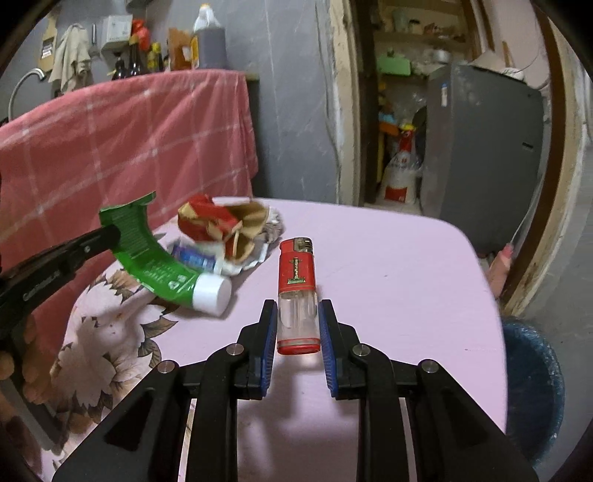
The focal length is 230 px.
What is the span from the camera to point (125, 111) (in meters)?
0.219

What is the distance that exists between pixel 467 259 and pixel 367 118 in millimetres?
1187

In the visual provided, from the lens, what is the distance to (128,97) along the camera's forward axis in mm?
215

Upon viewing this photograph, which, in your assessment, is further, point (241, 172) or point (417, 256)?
point (241, 172)

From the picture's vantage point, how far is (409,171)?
4.083 feet

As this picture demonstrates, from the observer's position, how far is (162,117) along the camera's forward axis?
11.23 inches

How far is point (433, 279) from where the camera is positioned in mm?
183

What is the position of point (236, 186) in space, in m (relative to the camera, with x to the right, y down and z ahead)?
(-0.136, -0.143, 0.513)

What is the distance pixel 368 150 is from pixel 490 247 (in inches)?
33.93

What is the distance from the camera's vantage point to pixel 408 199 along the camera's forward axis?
1.330 metres

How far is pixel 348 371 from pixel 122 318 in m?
0.215

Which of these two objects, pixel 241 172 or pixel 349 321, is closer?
pixel 349 321

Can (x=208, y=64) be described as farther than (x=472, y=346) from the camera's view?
Yes

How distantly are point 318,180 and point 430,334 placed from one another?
0.534 metres

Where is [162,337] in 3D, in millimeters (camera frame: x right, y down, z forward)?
(-109, 75, 155)

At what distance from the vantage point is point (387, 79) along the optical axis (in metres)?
1.170

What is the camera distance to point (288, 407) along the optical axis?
11.0cm
